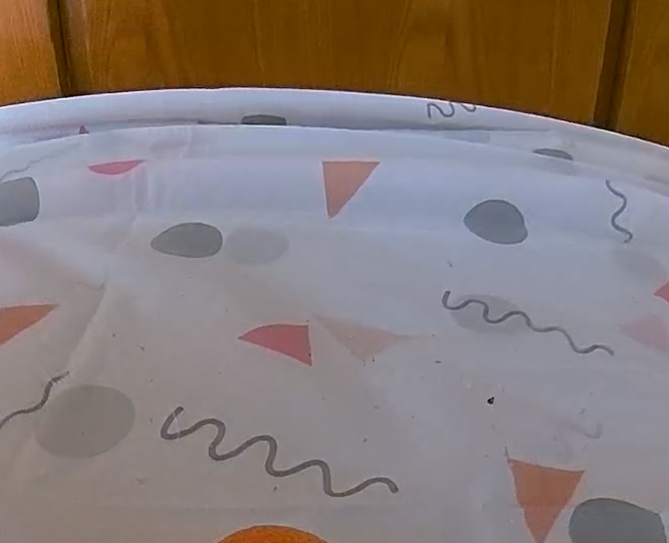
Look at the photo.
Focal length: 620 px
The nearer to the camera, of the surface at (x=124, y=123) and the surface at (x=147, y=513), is the surface at (x=147, y=513).
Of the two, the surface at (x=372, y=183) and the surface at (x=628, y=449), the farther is the surface at (x=372, y=183).
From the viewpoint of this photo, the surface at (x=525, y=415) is 0.178 metres away.
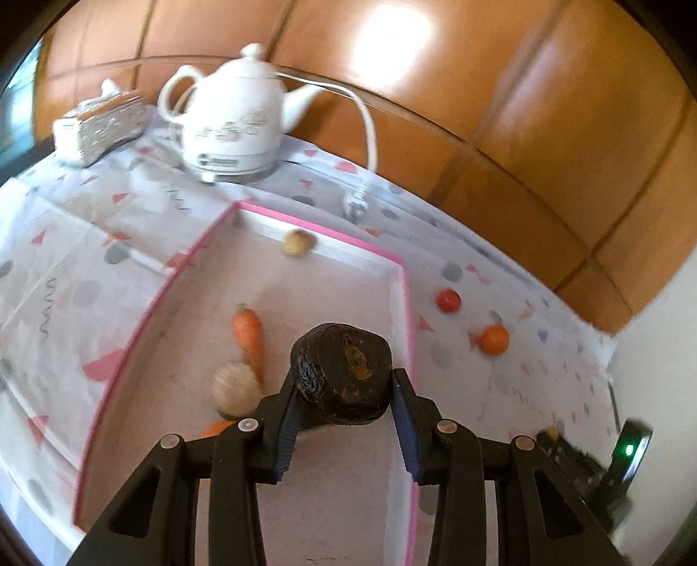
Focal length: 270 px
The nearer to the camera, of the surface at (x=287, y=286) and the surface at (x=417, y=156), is the surface at (x=287, y=286).
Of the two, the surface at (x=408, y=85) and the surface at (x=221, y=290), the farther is the surface at (x=408, y=85).
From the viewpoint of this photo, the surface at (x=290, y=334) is 0.203 metres away.
